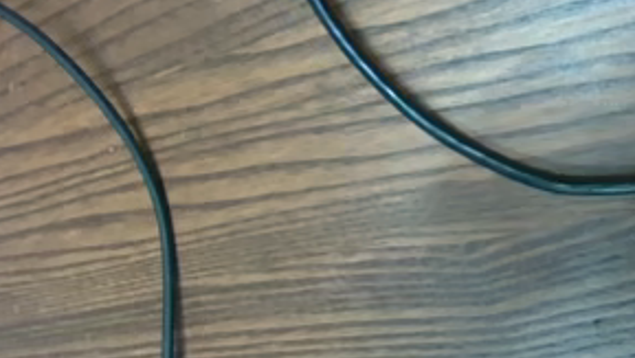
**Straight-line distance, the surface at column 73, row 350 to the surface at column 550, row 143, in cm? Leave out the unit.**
20.0

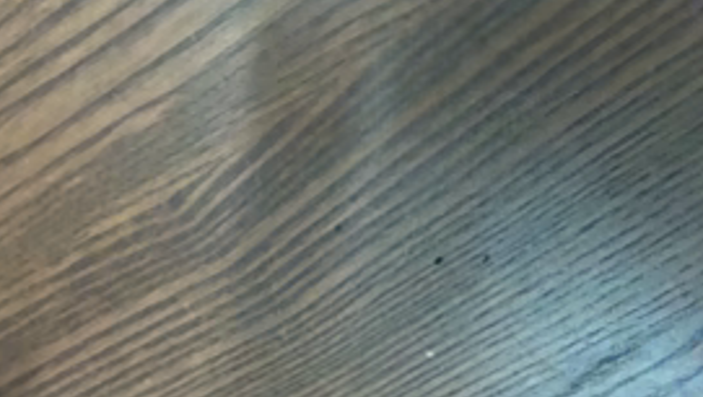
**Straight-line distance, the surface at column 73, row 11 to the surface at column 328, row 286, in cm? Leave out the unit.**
9.0

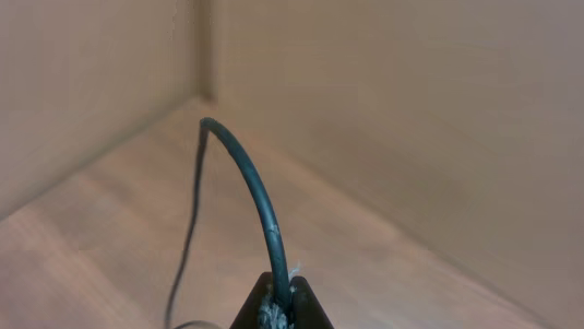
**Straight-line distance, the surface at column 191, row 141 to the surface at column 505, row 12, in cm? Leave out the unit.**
54.6

